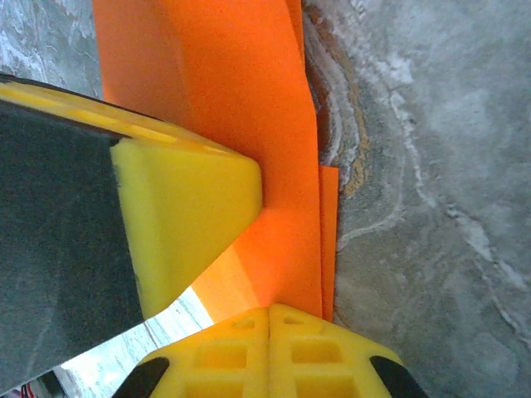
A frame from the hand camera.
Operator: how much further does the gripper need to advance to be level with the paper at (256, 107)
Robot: 13 millimeters.
